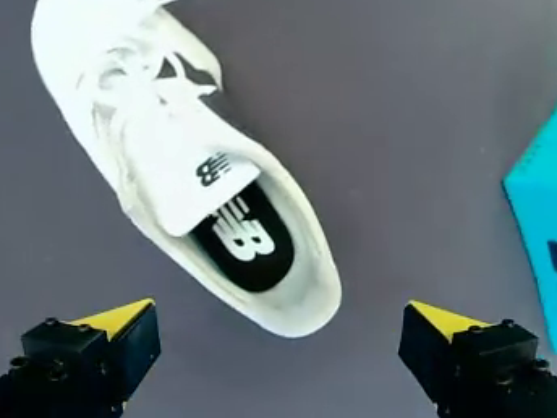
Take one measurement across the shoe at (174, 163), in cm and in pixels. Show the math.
Physical size: about 6.7 cm
Edge pixels: (118, 199), (232, 127)
Size in the image = sqrt((232 - 118)^2 + (199 - 127)^2) = 135 px
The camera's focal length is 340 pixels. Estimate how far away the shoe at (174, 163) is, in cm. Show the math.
Distance = focal length * physical size / size in the image = 340 * 6.7 / 135 = 16.9 cm
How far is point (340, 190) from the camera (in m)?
0.280
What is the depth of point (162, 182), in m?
0.159
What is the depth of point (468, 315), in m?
0.326
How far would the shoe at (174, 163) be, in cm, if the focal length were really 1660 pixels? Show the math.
Distance = focal length * physical size / size in the image = 1660 * 6.7 / 135 = 82.4 cm
